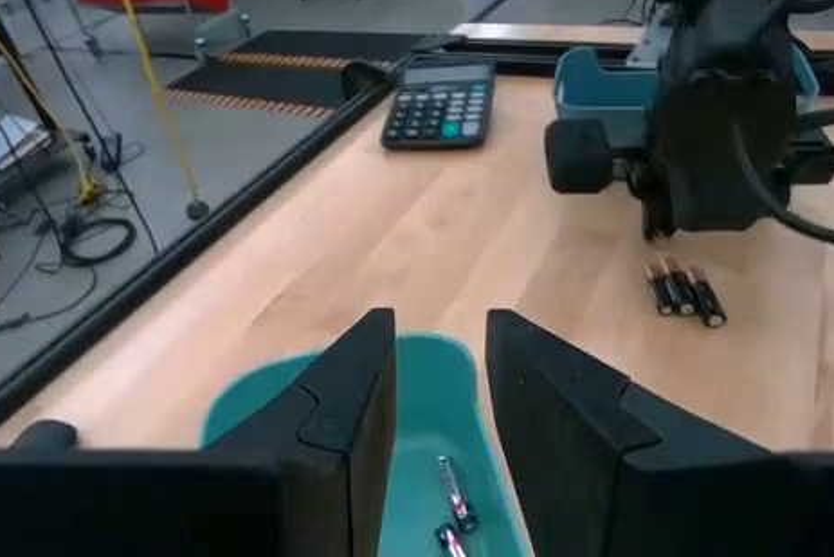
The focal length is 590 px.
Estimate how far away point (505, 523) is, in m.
0.278
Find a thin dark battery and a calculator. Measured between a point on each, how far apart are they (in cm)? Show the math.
Thin dark battery: pixel (712, 314), depth ≈ 38.5 cm
Calculator: pixel (440, 112), depth ≈ 66.5 cm
Difference across the image ≈ 24.8 cm
Depth difference = 66.5 - 38.5 = 28.0 cm
Distance = sqrt(difference across the image^2 + depth difference^2) = sqrt(24.8^2 + 28.0^2) = 37.4 cm
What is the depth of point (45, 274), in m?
2.203
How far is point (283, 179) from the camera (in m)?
0.646
